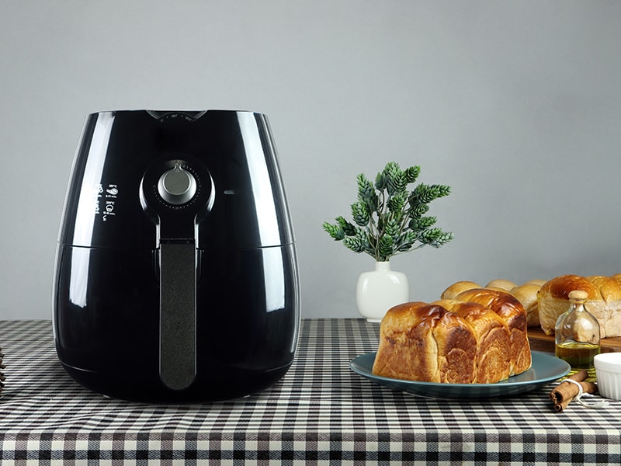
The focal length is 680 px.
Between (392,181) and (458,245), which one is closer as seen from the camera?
(392,181)

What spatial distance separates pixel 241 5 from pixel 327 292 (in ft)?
3.37

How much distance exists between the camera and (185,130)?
2.06 feet

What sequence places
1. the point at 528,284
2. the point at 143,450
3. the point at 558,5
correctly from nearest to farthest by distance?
the point at 143,450 < the point at 528,284 < the point at 558,5

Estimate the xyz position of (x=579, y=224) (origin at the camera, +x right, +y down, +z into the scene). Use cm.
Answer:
(93, -3, 236)

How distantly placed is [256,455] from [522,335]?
1.10 ft

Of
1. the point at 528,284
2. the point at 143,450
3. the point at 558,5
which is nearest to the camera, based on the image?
the point at 143,450

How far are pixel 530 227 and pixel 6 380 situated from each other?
196 cm

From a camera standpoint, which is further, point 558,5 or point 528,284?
point 558,5

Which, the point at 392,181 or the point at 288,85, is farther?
the point at 288,85

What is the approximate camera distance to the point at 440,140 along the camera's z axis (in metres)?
2.32

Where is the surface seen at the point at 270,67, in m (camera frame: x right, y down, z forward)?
(-0.14, -0.56, 2.31)

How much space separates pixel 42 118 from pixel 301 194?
0.94 meters

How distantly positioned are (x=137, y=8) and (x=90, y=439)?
2039 mm

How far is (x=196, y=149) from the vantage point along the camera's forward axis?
0.62 meters

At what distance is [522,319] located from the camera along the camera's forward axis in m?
0.75

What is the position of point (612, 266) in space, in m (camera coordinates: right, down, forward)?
(1.05, 0.12, 2.37)

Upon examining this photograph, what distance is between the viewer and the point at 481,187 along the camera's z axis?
234cm

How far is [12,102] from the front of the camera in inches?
93.1

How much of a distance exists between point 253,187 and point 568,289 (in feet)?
1.70

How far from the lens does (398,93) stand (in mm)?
2309

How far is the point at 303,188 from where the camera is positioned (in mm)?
2357

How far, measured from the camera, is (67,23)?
2.34 meters
